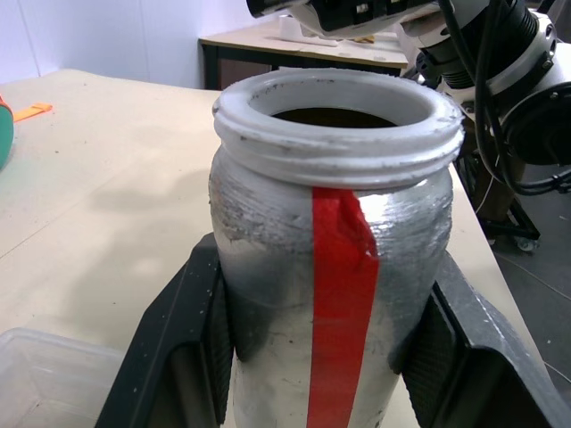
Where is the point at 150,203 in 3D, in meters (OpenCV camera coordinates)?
(-0.137, -0.012, 0.356)

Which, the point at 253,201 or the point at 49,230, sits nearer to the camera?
the point at 253,201

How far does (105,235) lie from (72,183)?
11.0 cm

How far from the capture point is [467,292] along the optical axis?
6.6cm

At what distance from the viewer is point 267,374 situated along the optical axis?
71 millimetres

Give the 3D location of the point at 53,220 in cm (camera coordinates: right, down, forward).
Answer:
(-21.5, 0.5, 32.2)

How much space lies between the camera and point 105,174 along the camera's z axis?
0.40m

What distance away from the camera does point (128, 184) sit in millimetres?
383

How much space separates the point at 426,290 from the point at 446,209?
0.58 inches

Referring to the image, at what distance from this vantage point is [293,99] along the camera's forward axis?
0.07 meters

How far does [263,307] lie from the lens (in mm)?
62

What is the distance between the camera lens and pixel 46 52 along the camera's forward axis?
679 millimetres

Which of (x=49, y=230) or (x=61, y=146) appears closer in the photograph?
(x=49, y=230)

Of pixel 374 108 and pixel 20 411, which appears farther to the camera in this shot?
pixel 20 411

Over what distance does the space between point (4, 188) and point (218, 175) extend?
408mm

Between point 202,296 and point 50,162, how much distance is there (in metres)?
0.44

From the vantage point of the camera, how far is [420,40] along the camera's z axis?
0.22 metres

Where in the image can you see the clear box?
(53, 375)
